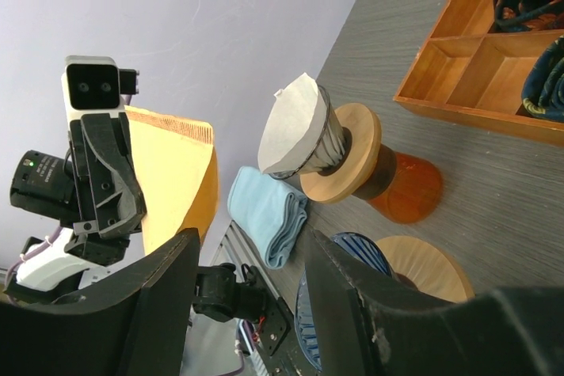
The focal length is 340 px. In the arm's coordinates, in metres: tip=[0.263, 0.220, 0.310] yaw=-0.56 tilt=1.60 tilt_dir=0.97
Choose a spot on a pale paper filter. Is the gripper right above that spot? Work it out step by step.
Pale paper filter: at (294, 126)
Where the gripper would land: (558, 357)
Error right in the image ≈ -0.043 m
Error up in the image ≈ 0.188 m
Image right, in the arm's axes = (cos(yaw), sin(yaw)) = (cos(-0.56), sin(-0.56)) = (0.847, -0.531)
Image up, in the arm's axes = (-sin(yaw), cos(yaw)) = (0.531, 0.847)
Move = error right * image right + error up * image up = -0.043 * (0.847, -0.531) + 0.188 * (0.531, 0.847) = (0.063, 0.182) m
Target = tip + move = (0.263, 0.220) + (0.063, 0.182) = (0.326, 0.402) m
Distance to move = sqrt(0.063^2 + 0.182^2) = 0.193 m
Lined up (within 0.02 m)? 0.193 >= 0.02, so no
